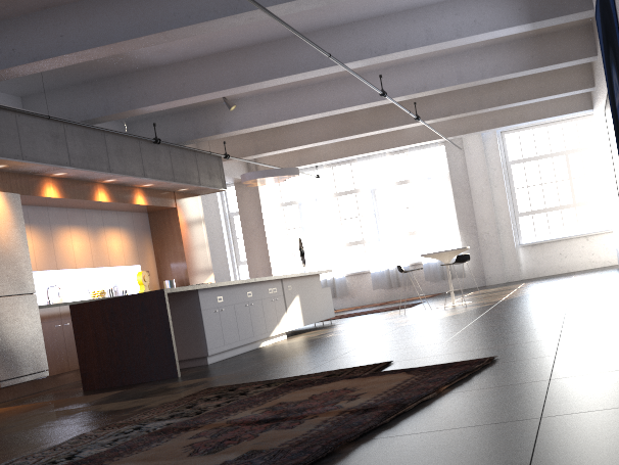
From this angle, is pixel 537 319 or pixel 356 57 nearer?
pixel 537 319

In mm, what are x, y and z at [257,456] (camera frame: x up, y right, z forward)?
(-984, -225, 3979)

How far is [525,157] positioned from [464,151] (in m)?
1.55

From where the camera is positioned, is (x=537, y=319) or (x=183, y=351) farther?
(x=183, y=351)

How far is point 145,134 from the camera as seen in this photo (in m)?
15.7

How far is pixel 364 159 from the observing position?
23.3 m

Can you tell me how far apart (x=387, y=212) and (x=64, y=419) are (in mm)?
16308

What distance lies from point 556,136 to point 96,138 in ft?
43.1

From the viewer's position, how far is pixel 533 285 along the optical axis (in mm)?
17696

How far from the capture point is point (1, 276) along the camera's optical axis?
10.9 m

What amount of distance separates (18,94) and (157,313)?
469 centimetres

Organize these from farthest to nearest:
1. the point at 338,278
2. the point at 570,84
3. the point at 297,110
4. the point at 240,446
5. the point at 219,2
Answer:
the point at 338,278
the point at 570,84
the point at 297,110
the point at 219,2
the point at 240,446

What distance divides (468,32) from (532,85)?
19.1ft

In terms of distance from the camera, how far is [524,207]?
2240 cm

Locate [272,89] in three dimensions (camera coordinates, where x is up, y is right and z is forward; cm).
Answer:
(231, -59, 1487)

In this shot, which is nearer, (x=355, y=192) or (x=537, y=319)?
(x=537, y=319)

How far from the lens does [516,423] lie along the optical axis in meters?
3.84

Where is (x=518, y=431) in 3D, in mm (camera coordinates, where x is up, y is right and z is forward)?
(-824, 863, 3654)

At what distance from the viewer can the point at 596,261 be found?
856 inches

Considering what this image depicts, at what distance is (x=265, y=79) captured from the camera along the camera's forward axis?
473 inches

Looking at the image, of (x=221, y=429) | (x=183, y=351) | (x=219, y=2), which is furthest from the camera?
(x=183, y=351)

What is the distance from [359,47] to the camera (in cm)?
1164

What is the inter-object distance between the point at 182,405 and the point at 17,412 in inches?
113
